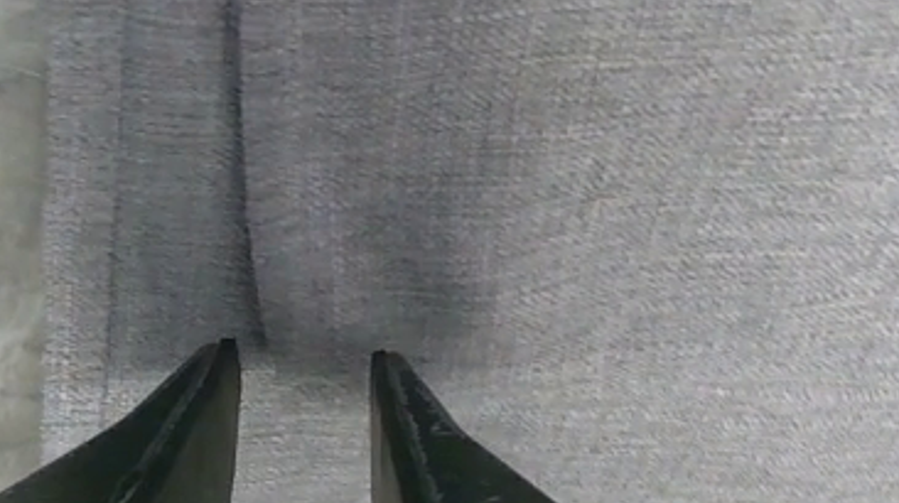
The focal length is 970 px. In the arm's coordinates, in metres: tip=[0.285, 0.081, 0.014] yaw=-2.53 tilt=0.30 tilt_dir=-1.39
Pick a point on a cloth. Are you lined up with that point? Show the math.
Cloth: pixel (620, 38)
Where the gripper would land: (298, 338)
Offset right in the image ≈ 0.044 m
Offset up in the image ≈ 0.050 m
Image right, in the arm's axes = (cos(yaw), sin(yaw)) = (cos(-2.53), sin(-2.53)) = (-0.819, -0.574)
Image up, in the arm's axes = (-sin(yaw), cos(yaw)) = (0.574, -0.819)
Move = offset right * image right + offset up * image up = 0.044 * (-0.819, -0.574) + 0.050 * (0.574, -0.819) = (-0.007, -0.066) m
Goal = tip + move = (0.285, 0.081) + (-0.007, -0.066) = (0.278, 0.015) m
Length of the move = sqrt((-0.007)^2 + (-0.066)^2) = 0.066 m
Lined up (within 0.02 m)? 0.066 >= 0.02, so no
